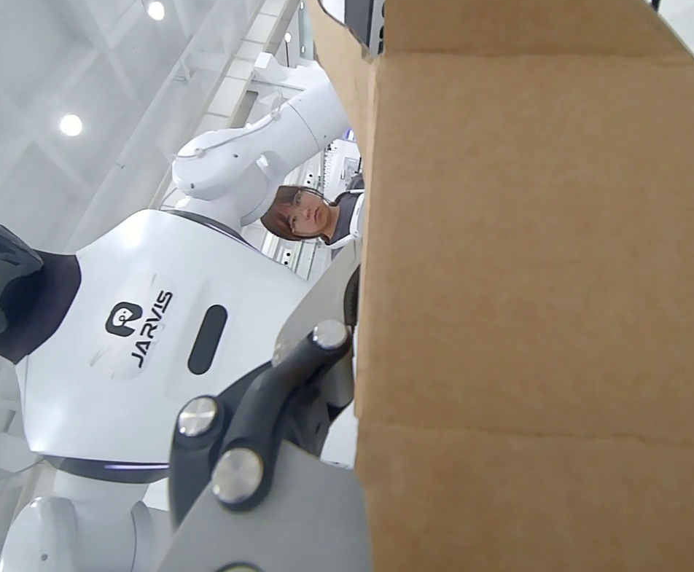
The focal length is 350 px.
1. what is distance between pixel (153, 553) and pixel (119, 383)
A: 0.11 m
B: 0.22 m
B
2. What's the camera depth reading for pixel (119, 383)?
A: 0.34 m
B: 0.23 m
A
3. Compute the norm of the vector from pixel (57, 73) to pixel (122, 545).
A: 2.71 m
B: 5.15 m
B
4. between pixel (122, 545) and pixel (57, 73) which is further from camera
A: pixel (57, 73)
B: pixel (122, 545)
A
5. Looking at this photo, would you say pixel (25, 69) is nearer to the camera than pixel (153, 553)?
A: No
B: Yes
A
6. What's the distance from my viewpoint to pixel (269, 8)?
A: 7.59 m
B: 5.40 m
B
